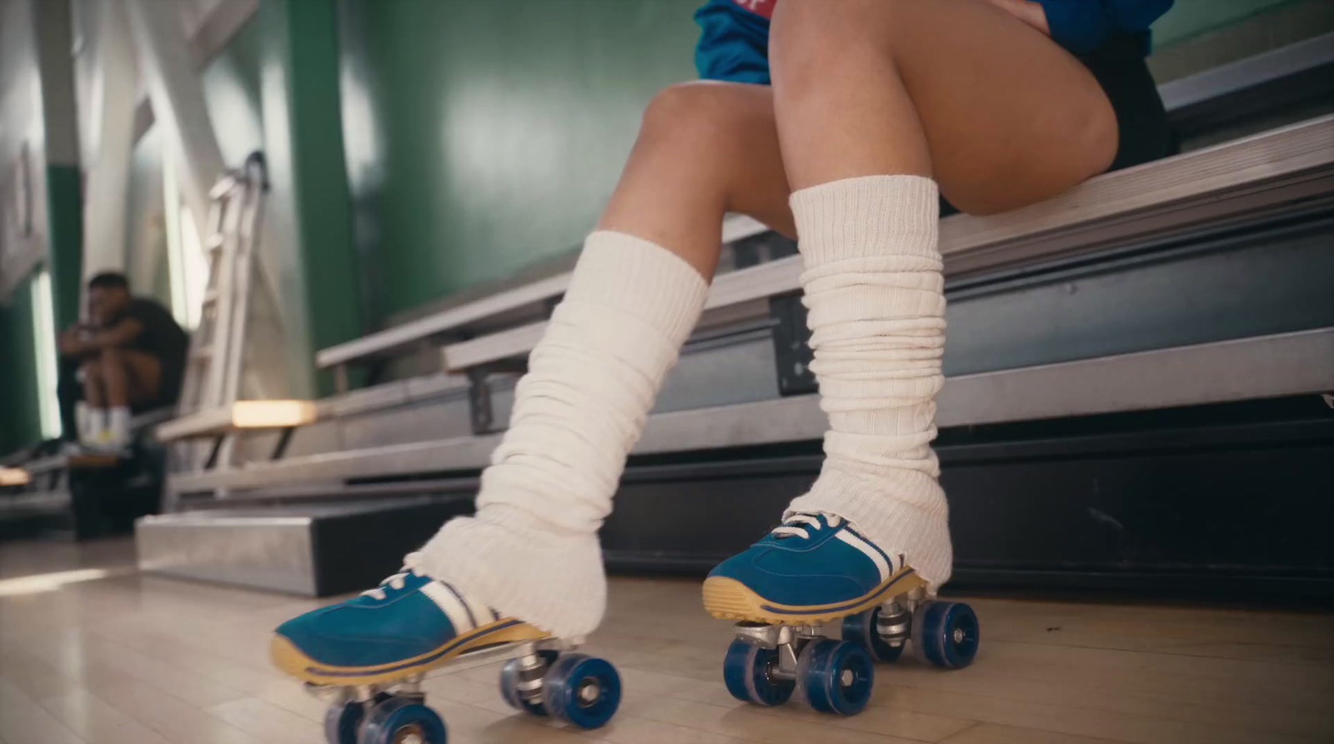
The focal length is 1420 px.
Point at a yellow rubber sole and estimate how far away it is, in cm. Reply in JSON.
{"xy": [404, 666], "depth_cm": 117.8}
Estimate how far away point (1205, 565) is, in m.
1.55
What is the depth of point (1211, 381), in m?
1.53
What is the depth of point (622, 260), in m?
1.32
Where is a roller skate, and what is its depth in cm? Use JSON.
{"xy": [819, 599], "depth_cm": 119.5}
